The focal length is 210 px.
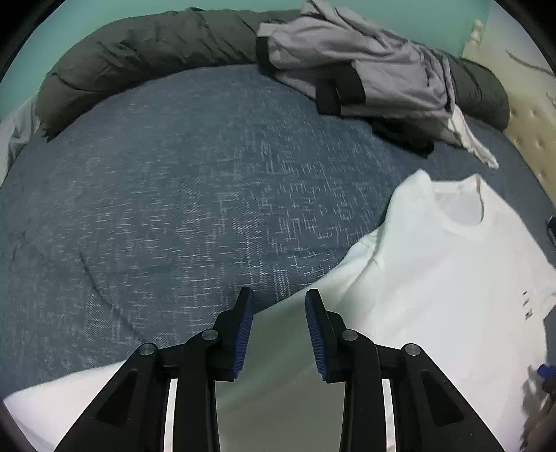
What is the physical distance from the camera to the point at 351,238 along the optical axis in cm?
17.5

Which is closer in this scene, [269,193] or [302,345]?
[302,345]

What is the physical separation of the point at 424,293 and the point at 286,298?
0.390ft

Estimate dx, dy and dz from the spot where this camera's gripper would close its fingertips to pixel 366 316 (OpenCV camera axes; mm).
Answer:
(63, 22, 5)

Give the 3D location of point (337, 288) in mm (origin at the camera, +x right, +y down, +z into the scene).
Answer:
(42, 36, 145)

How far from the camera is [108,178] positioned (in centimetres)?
19.4

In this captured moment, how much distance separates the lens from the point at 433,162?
10.45 inches

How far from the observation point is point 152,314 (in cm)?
13.1

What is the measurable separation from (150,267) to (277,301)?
4.05 inches

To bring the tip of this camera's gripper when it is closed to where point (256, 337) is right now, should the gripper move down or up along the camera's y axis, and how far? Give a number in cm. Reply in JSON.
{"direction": "down", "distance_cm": 3.1}

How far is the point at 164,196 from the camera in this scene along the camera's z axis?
0.184m

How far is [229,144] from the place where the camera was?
0.737 feet

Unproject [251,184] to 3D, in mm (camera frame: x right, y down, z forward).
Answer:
(-24, -49, 196)

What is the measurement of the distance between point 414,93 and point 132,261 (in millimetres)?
422

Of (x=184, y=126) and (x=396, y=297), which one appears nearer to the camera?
(x=396, y=297)

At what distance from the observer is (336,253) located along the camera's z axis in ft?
0.547

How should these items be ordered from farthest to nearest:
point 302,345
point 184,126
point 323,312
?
point 184,126 > point 302,345 > point 323,312

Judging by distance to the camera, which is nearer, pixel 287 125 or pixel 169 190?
pixel 169 190

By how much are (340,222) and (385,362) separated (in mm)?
135

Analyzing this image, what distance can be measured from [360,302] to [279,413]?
0.313ft

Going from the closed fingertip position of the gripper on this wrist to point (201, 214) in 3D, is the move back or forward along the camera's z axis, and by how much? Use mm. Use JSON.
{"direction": "forward", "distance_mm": 45}

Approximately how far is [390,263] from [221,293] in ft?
0.433

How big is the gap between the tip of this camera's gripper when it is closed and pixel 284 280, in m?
0.024

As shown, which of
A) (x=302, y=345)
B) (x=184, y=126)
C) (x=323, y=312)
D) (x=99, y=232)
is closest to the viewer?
(x=323, y=312)

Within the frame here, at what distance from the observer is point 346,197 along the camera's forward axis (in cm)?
20.0

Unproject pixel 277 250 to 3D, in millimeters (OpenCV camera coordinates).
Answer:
(0, 10, 165)

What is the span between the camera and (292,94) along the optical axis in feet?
1.013
